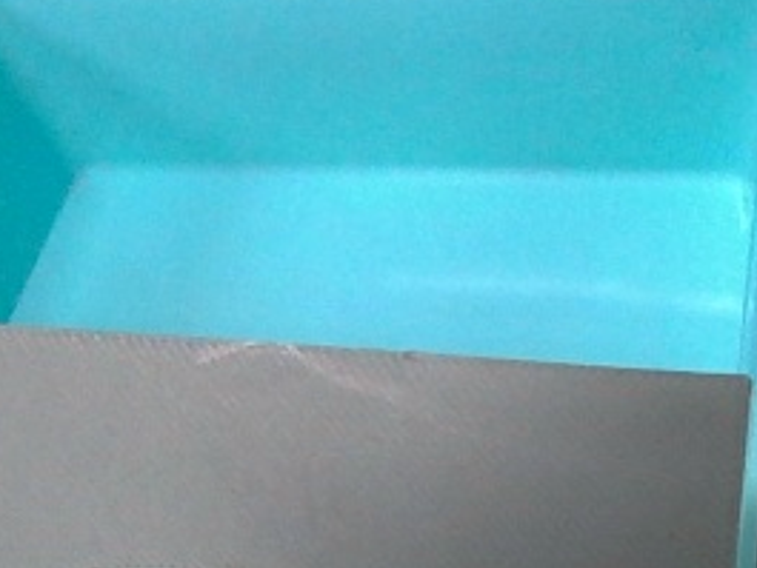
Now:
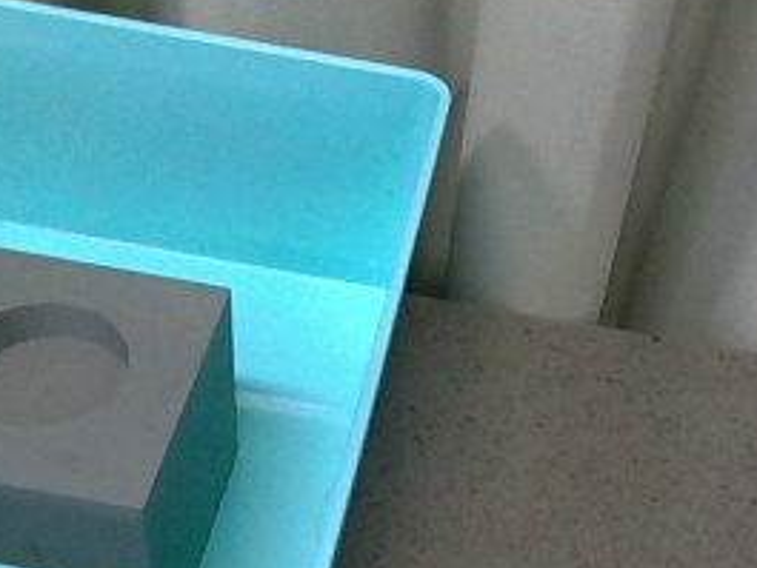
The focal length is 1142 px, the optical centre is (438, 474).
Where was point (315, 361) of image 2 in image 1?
[677, 271]
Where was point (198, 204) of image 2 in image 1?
[530, 121]
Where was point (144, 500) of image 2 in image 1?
hidden
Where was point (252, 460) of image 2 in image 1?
hidden
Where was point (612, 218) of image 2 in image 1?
out of view
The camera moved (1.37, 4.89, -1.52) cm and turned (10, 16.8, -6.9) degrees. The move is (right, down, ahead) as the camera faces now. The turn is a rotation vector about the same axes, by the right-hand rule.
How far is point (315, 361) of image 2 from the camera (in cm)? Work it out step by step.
Same point in image 1: (677, 271)
Lens distortion: small
Corrected for the turn = (677, 271) rotated by (-10, -16.8, 6.9) degrees = (347, 484)
Parallax in y = 484 - 361 = 123 px
Pixels from centre = 484 - 474 = 10 px
Depth = (focal length * move down - pixels from centre * move ahead) / parallax = (1142 * 4.89 - 10 * (-1.52)) / 123 = (5584.38 - (-15.2)) / 123 = 5599.58 / 123 = 45.5 cm
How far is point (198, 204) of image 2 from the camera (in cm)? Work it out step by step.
Same point in image 1: (530, 121)
Lens distortion: small
Corrected for the turn = (530, 121) rotated by (-10, -16.8, 6.9) degrees = (224, 321)
Parallax in y = 321 - 204 = 117 px
Pixels from centre = 321 - 474 = -153 px
Depth = (focal length * move down - pixels from centre * move ahead) / parallax = (1142 * 4.89 - (-153) * (-1.52)) / 117 = (5584.38 - 232.56) / 117 = 5351.82 / 117 = 45.7 cm
